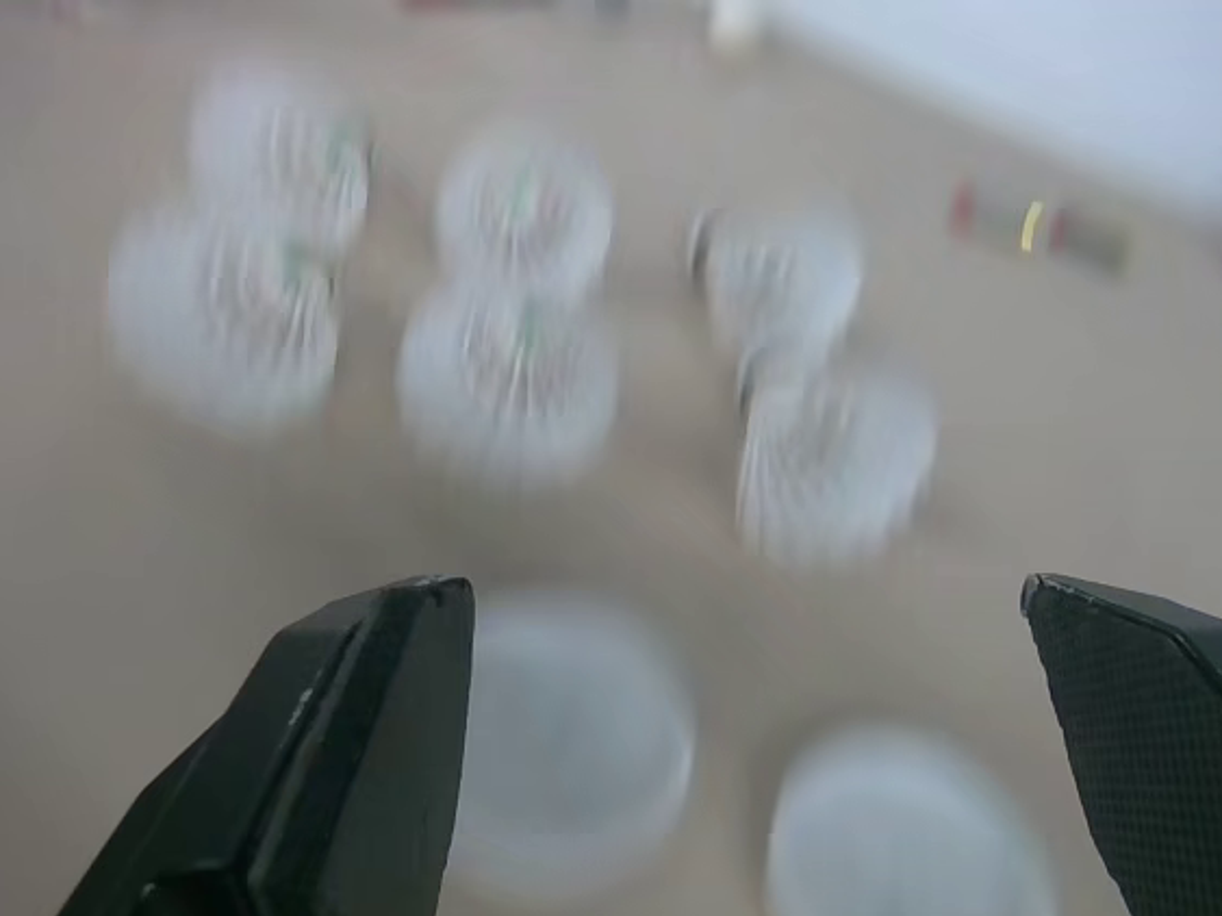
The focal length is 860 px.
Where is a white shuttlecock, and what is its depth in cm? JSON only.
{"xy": [506, 374], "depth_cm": 29.0}
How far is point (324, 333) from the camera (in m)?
0.279
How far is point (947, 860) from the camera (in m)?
0.209
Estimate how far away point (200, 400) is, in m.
0.248
